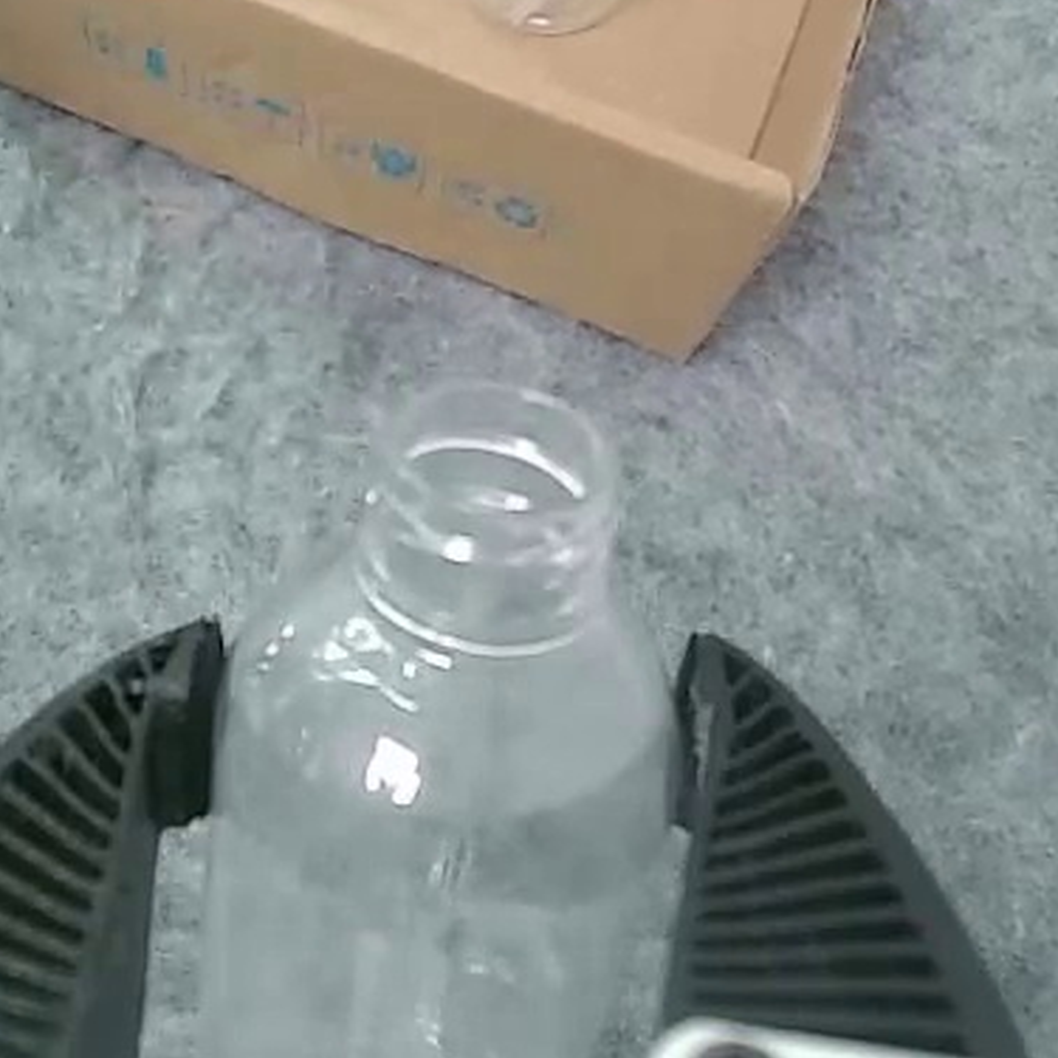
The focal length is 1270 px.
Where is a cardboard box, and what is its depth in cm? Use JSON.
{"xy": [376, 148], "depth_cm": 21.8}
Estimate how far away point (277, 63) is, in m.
0.208
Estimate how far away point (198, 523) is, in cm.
21.9
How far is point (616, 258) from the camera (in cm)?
21.6
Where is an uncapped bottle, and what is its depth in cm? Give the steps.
Position in the image: (435, 847)
Edges: (218, 748), (671, 778)
Span in the image = sqrt((671 - 218)^2 + (778 - 748)^2) = 454 px
True span ≈ 4.6 cm
Depth = focal length * true span / span in the image = 1270 * 4.6 / 454 = 12.9 cm
